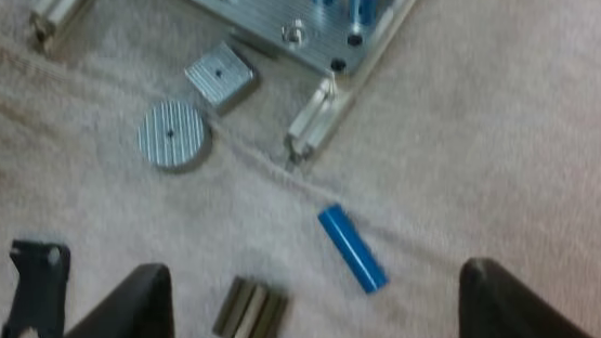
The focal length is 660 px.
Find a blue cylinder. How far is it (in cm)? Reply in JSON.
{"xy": [369, 272], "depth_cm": 44.9}
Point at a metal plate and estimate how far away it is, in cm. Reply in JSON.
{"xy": [174, 139], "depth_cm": 47.2}
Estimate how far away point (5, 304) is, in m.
0.476
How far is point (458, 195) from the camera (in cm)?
47.2
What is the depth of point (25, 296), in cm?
46.4
